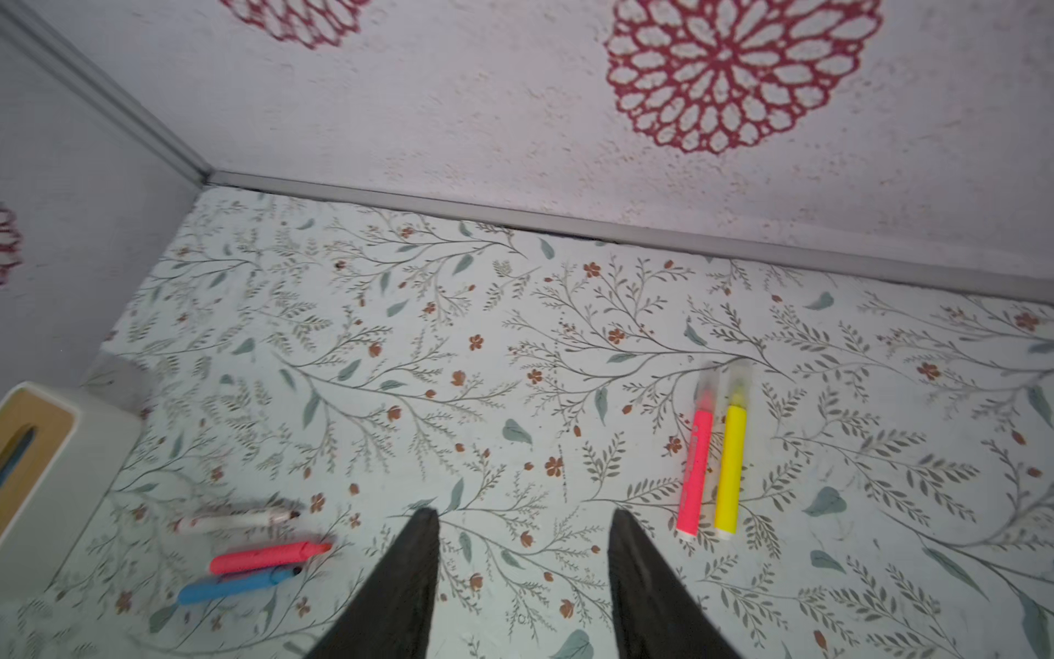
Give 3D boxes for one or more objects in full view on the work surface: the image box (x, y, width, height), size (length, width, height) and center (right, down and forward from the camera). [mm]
- yellow highlighter: [714, 362, 36, 173], [136, 19, 15], [175, 88, 317] mm

